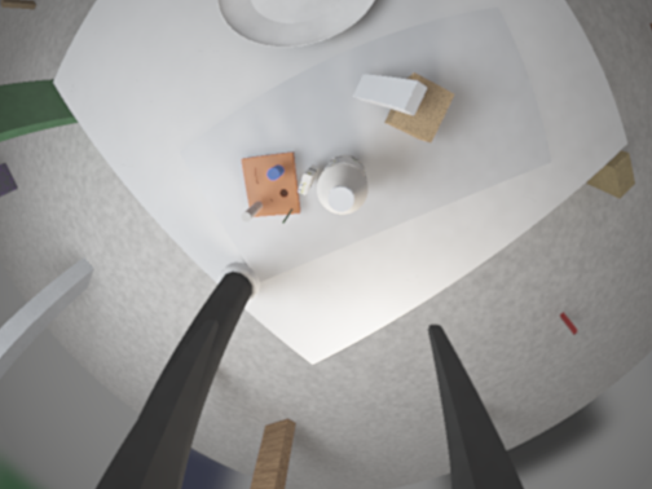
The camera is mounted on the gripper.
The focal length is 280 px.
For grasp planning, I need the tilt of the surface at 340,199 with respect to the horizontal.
0°
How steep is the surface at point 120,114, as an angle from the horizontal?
0°
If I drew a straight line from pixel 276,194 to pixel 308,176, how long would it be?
4 inches
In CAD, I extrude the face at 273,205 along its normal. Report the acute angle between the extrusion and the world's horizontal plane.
90°
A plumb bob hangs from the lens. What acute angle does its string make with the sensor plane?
64°
